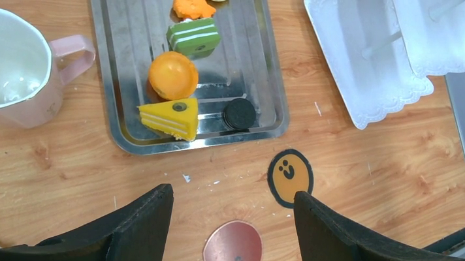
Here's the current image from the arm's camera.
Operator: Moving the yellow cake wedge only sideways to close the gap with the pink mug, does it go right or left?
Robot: left
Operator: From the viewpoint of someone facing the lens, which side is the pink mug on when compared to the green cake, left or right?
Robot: right
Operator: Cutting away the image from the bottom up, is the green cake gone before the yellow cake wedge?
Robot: no
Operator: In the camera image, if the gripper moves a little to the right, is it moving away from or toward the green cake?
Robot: away from
